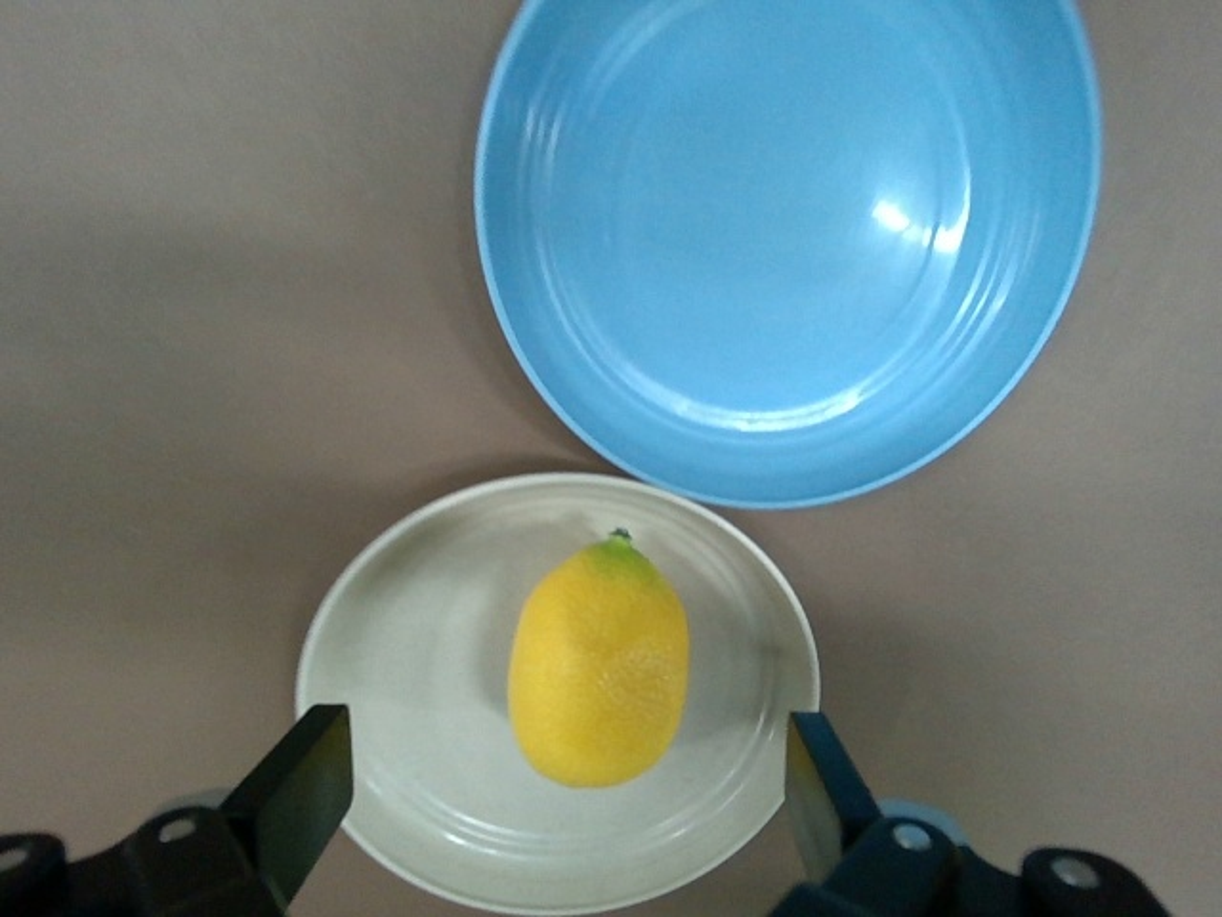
**Question:** For a narrow frame that holds only half the photo, right or left, which half should go in so the part of the beige-pink plate at column 409, row 640 is included?
A: left B: right
**Answer:** A: left

**Question:** If the camera pans right, will the beige-pink plate at column 409, row 640 drift toward the middle of the frame?
A: no B: yes
**Answer:** A: no

